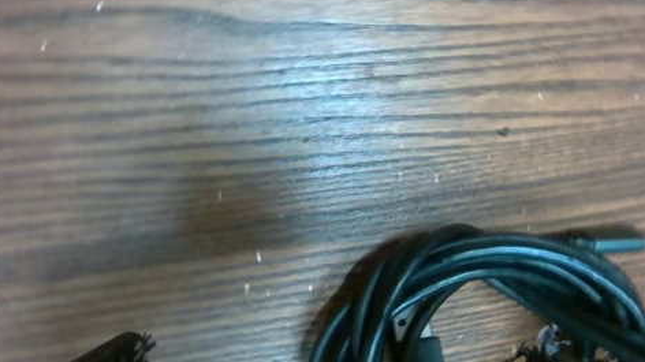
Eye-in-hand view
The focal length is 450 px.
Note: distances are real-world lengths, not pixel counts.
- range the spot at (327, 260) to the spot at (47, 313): 8.6 cm
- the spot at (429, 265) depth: 13.9 cm
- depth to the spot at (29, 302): 13.3 cm
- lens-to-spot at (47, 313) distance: 13.3 cm
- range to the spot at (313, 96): 14.5 cm
